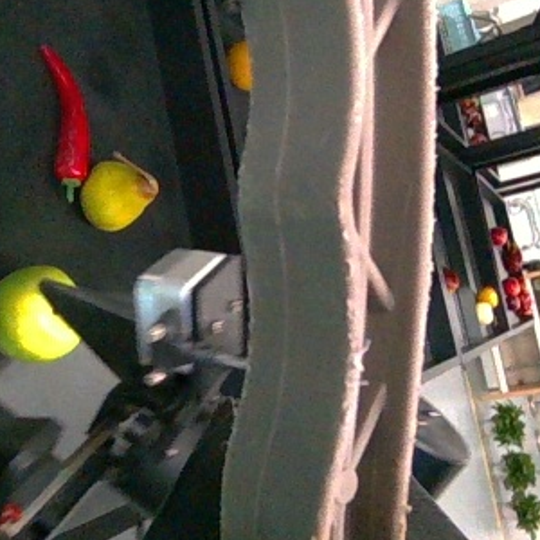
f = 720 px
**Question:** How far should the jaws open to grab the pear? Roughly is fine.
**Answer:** 8 centimeters.

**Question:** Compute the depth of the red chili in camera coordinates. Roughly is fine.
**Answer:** 72 centimeters.

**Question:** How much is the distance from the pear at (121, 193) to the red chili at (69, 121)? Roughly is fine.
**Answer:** 9 centimeters.

